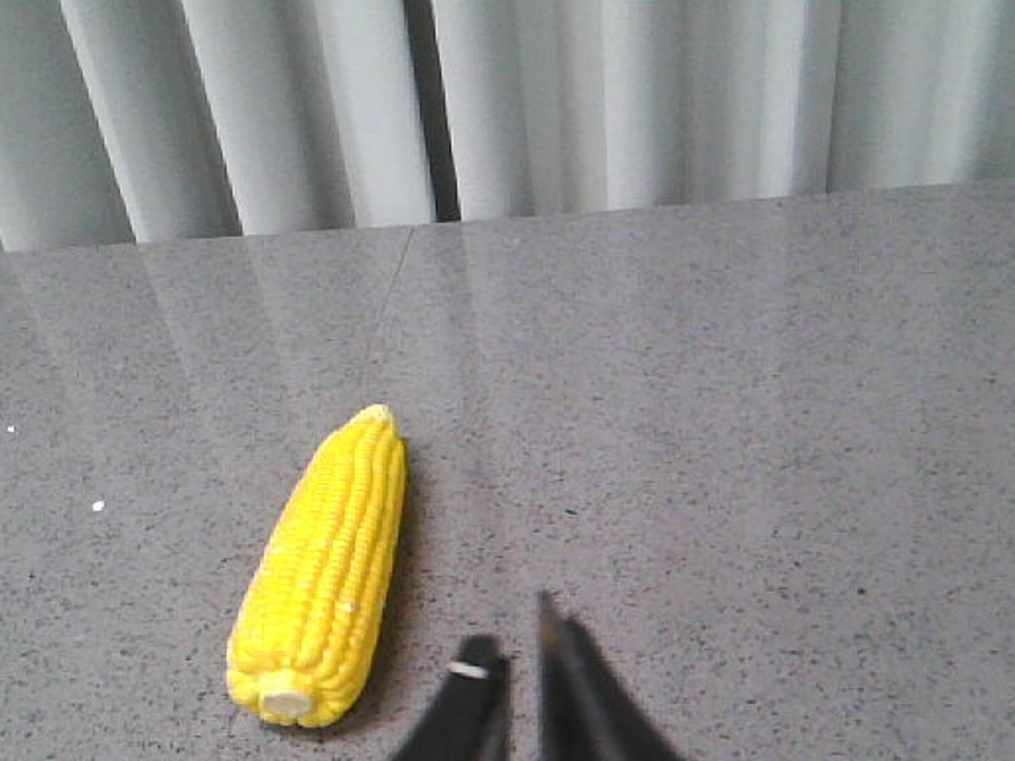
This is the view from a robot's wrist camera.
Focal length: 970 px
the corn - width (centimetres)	4.8
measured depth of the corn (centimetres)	35.1
